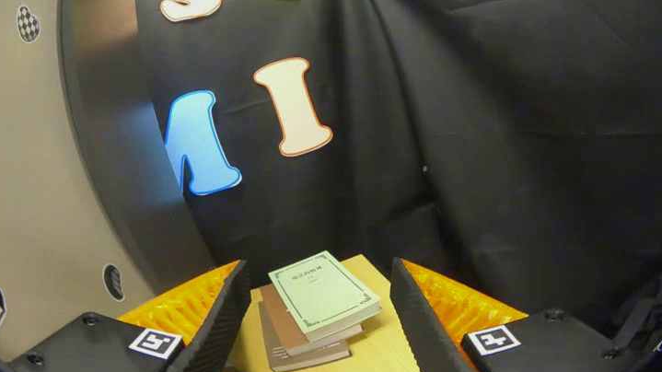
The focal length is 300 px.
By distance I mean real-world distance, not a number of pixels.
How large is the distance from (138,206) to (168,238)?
10.2 cm

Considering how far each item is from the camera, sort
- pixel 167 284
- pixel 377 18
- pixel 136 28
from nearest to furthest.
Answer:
pixel 167 284, pixel 136 28, pixel 377 18

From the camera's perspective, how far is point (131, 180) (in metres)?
0.34

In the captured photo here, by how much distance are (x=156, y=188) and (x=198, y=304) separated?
1.357ft

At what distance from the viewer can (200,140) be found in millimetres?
720

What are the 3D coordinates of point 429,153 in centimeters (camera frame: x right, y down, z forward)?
(28.2, -9.9, 80.5)

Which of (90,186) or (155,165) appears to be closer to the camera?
(90,186)

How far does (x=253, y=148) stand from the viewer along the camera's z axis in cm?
80.2

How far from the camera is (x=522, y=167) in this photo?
605 millimetres

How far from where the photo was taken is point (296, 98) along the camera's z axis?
823 millimetres

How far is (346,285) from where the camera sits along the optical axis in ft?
1.97

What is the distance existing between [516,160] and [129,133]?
796 mm

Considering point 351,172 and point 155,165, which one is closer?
point 155,165

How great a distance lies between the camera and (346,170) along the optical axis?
930 mm

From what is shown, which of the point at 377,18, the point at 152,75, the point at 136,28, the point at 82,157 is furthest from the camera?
the point at 377,18

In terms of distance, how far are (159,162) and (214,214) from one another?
32.4cm

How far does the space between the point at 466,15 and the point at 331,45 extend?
436mm

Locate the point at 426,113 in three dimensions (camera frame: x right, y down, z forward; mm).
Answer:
(272, -223, 774)

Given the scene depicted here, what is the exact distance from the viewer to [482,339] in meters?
0.07

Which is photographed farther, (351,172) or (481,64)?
(351,172)

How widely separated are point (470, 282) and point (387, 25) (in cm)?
93.4

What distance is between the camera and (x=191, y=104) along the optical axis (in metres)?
0.69

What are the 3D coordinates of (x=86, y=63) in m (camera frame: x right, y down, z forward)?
(-0.297, -0.155, 0.234)
